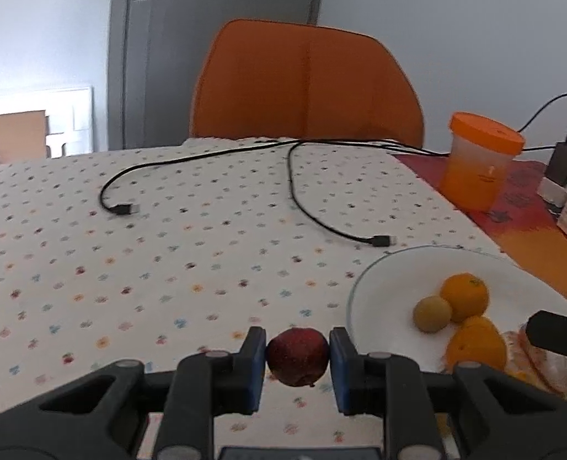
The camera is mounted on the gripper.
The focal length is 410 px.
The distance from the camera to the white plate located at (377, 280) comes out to 277 mm.
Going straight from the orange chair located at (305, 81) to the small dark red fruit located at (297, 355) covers 716 mm.
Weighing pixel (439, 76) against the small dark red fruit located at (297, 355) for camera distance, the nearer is the small dark red fruit located at (297, 355).
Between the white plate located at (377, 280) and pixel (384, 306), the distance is 19 mm.
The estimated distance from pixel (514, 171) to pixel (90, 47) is 1516 mm.
